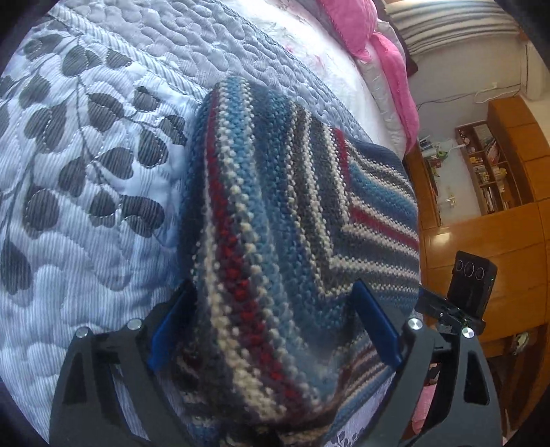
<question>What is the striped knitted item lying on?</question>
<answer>The striped knitted item is lying on a pale blue quilted bed cover.</answer>
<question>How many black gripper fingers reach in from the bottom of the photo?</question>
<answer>Two black gripper fingers reach in from the bottom.</answer>
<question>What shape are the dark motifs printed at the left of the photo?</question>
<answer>The dark motifs are rounded leaf shapes.</answer>
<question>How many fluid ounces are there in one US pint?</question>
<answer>16 US fluid ounces</answer>
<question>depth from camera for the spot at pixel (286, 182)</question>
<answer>0.113m.</answer>
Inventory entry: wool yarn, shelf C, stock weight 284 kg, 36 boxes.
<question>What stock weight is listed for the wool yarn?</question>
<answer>The listed stock weight for the wool yarn is 284 kg.</answer>
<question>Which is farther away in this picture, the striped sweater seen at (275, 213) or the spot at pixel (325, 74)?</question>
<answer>The spot at pixel (325, 74).</answer>
